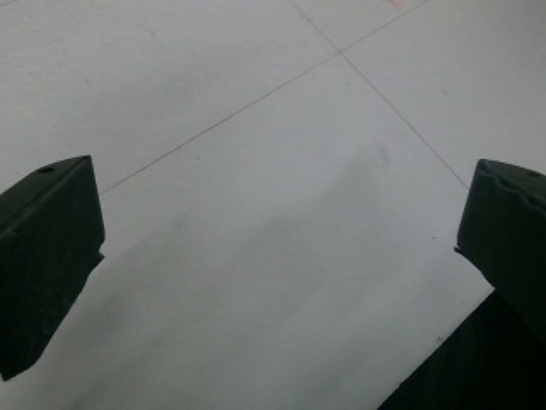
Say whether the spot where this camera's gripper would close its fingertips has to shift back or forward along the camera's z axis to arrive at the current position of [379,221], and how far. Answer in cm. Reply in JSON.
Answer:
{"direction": "forward", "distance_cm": 2.6}

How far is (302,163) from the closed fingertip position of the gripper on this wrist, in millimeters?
33

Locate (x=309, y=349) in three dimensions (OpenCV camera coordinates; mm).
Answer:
(11, 44, 114)

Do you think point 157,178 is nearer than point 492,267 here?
No

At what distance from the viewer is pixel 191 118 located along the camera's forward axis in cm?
13.7

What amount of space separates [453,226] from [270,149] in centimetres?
7.3

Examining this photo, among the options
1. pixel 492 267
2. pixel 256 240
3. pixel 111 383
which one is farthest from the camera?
pixel 256 240

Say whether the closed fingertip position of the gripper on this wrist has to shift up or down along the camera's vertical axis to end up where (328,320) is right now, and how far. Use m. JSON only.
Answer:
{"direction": "down", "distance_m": 0.041}

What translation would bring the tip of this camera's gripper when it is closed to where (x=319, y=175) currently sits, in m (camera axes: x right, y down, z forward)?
(0.017, -0.006, 0.029)

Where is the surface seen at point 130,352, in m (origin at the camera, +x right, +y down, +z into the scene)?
(-0.042, 0.043, 0.106)

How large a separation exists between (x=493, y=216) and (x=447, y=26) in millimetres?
147

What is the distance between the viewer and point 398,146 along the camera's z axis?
14.7 centimetres

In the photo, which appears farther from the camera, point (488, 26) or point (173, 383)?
point (488, 26)

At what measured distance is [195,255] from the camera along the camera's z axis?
0.391 feet

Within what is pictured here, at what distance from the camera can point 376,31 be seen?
0.167 metres

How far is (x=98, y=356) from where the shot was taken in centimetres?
10.4

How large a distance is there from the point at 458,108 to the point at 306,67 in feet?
0.217

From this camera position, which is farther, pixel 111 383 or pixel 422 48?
pixel 422 48

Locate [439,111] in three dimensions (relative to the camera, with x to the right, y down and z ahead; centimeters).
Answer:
(6.9, -3.9, 15.6)

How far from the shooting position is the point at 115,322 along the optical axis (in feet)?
0.355

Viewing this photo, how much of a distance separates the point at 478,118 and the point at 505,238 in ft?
0.379

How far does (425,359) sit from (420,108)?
0.097m

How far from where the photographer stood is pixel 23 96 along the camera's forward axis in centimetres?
13.0

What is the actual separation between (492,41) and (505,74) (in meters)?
0.018

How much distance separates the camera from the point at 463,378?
119mm

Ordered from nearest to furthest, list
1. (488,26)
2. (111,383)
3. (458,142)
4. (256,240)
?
(111,383) < (256,240) < (458,142) < (488,26)

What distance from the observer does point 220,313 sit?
11.4 cm
